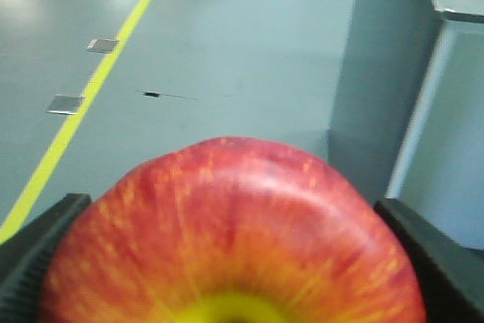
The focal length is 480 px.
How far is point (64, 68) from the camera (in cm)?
214.1
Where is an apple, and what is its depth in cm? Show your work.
Position in the image: (230, 253)
Opposite edges: (58, 248), (402, 248)
Apparent size = 402 - 58 = 344 px
Real size ≈ 6.4 cm
Distance = focal length × real size / apparent size = 480 × 6.4 / 344 = 8.9 cm
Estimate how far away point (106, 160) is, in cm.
171.9
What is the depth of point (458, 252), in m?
0.094
